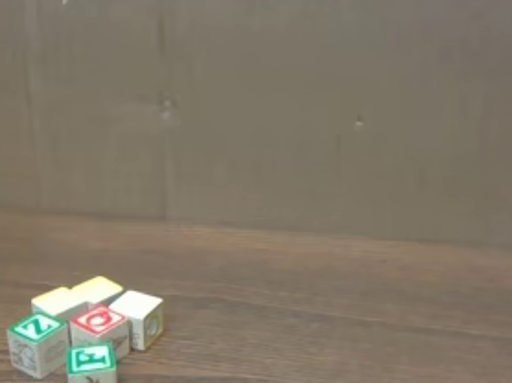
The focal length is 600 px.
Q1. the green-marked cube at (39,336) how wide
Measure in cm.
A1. 4.0

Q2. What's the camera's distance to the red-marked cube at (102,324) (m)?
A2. 0.418

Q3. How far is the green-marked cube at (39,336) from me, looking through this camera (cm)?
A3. 40.3

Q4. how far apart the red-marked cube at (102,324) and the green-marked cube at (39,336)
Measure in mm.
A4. 43

